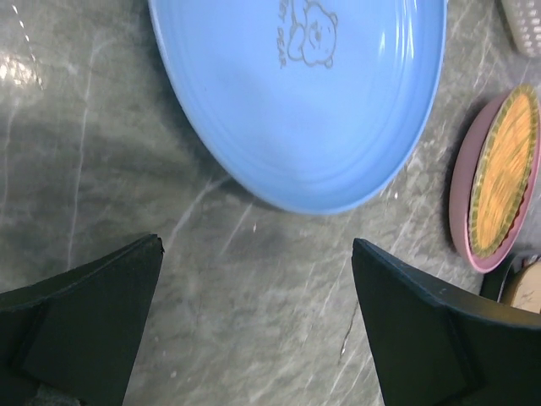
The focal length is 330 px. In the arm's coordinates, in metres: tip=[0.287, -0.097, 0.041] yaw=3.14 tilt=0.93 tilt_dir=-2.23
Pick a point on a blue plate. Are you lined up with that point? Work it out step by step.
Blue plate: pixel (296, 94)
Spot straight below the gripper: (218, 228)
Gap right in the image ≈ 0.046 m
Gap up in the image ≈ 0.072 m
Image right, in the arm's axes = (cos(yaw), sin(yaw)) = (cos(3.14), sin(3.14)) = (-1.000, 0.002)
Image up, in the arm's axes = (-sin(yaw), cos(yaw)) = (-0.002, -1.000)
Move = gap right × image right + gap up × image up = 0.046 × (-1.000, 0.002) + 0.072 × (-0.002, -1.000) = (-0.046, -0.072) m
Target = tip + move = (0.287, -0.097) + (-0.046, -0.072) = (0.241, -0.169) m
Length of the move = √((-0.046)² + (-0.072)²) = 0.085 m
Lined up (within 0.02 m)? 0.085 ≥ 0.02, so no
